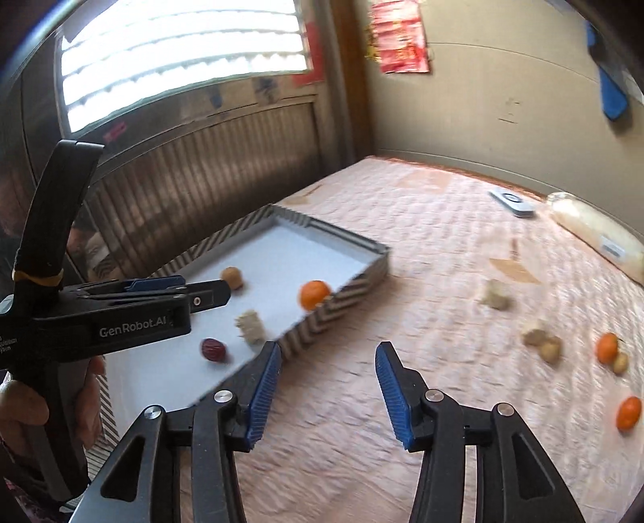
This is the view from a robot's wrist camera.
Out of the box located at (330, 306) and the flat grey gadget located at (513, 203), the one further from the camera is the flat grey gadget.
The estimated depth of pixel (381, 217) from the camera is 36.4 cm.
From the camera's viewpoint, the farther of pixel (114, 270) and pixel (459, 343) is pixel (114, 270).
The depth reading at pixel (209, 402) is 6.8 cm.
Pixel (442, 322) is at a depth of 21.0 cm.
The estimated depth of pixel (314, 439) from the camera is 15.3 cm.
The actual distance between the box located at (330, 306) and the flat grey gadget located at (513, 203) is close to 40.0 cm.
